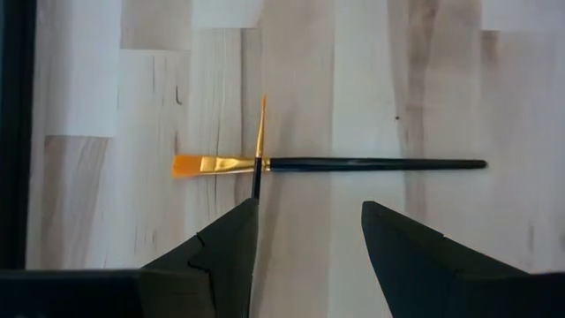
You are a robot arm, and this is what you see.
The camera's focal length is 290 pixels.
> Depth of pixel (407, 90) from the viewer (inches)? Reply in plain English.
I'd say 7 in.
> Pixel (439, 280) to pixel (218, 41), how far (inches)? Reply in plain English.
Looks like 7 in.
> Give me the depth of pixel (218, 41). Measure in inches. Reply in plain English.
It's about 7 in away.
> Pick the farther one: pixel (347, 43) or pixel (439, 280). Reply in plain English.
Pixel (347, 43), it's more distant.
